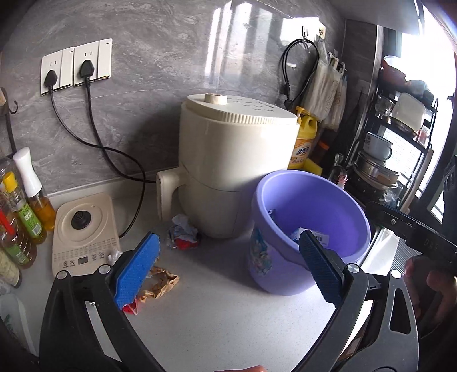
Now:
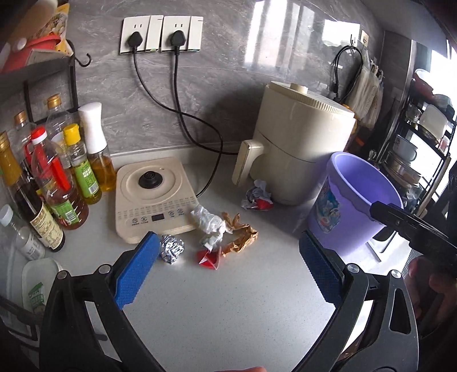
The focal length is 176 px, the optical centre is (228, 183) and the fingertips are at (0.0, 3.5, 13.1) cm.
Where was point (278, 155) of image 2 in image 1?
[197, 186]
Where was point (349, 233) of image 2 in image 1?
[287, 279]
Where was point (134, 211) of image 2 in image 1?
[65, 253]
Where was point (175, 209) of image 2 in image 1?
[97, 252]
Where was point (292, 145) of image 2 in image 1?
[209, 174]
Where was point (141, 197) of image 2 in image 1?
[72, 238]
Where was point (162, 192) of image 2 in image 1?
[89, 233]
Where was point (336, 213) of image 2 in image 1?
[267, 256]
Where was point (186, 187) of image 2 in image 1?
[110, 227]
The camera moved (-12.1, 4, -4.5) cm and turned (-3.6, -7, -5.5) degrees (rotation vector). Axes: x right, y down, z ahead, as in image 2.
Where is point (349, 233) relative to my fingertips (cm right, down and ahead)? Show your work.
Same point in image 1: (287, 279)
Lens distortion: too large to triangulate
Estimated depth ≈ 25.3 cm
Right of the camera ≈ 22.0 cm
Down from the camera ≈ 9.0 cm
Offset = (right, down, depth) − fingertips = (22.0, 9.0, 25.3) − (0.0, 3.5, 13.1) = (22.0, 5.5, 12.2) cm
Is that point where the fingertips would close? no
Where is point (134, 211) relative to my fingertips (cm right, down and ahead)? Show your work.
Same point in image 1: (65, 253)
Lens distortion: too large to triangulate
Estimated depth ≈ 30.0 cm
Right of the camera ≈ -18.0 cm
Down from the camera ≈ 5.3 cm
Offset = (right, down, depth) − fingertips = (-18.0, 5.3, 30.0) − (0.0, 3.5, 13.1) = (-18.0, 1.8, 16.9) cm
Is that point where the fingertips would close? no
